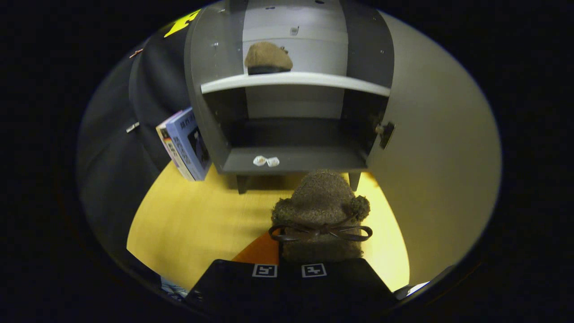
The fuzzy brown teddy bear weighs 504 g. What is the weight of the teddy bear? 504 g
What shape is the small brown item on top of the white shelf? It is rounded and dome-like.
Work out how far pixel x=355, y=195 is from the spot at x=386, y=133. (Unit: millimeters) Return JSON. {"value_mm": 211}
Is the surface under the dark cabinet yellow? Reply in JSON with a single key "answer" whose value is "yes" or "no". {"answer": "yes"}
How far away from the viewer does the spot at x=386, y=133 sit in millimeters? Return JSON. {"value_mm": 229}
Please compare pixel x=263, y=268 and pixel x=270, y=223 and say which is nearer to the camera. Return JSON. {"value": "pixel x=263, y=268"}
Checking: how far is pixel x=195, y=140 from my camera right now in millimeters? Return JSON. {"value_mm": 356}
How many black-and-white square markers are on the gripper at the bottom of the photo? There are two square markers on the gripper.
